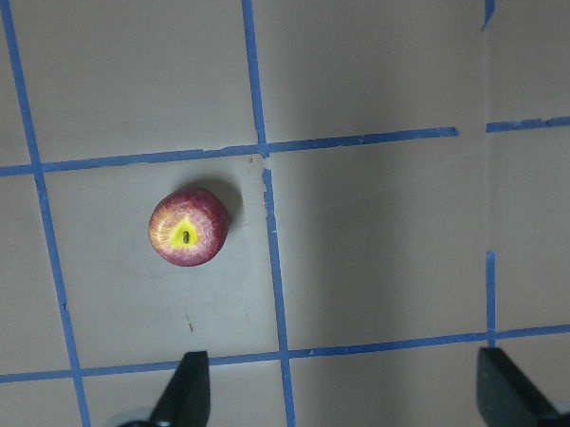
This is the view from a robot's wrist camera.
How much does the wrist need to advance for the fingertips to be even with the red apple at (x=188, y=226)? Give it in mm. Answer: 253 mm
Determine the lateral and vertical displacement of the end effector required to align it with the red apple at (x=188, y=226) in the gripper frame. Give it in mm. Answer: left by 125 mm, up by 5 mm
